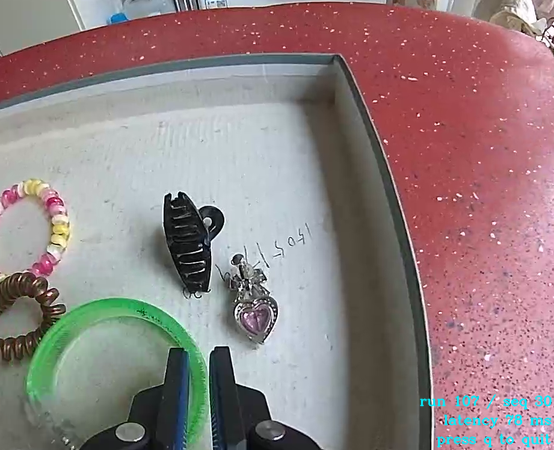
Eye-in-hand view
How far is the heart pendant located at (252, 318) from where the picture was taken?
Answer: about 14.0 centimeters
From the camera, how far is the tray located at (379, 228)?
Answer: about 15.4 centimeters
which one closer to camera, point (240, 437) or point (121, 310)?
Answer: point (240, 437)
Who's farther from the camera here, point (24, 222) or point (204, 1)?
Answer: point (204, 1)
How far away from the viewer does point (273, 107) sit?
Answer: about 21.3 centimeters
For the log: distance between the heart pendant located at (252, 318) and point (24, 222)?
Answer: about 13.7 centimeters
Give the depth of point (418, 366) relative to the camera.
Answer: about 11.1 centimeters
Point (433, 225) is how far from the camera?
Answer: about 17.8 centimeters
